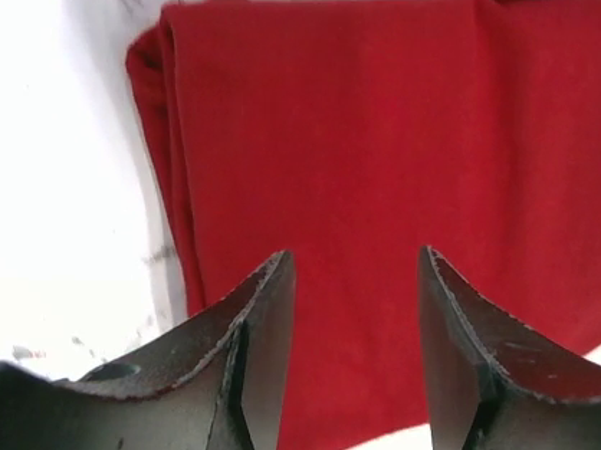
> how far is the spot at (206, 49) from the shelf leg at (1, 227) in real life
I don't see the shelf leg anywhere in the frame.
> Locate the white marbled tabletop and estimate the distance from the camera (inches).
(20, 174), 8.0 in
